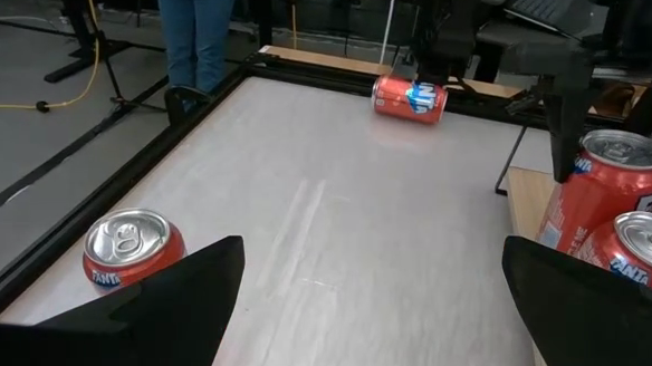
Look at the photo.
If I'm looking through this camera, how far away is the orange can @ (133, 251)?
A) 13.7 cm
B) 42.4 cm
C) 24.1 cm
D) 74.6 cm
C
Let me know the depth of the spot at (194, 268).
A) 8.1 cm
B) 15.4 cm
A
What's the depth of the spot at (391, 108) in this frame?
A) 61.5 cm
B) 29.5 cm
A
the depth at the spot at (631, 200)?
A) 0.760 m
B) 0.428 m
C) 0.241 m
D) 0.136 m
C
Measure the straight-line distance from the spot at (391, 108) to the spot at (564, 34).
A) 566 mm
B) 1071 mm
A
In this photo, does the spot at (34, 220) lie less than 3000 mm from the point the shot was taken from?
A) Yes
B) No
A
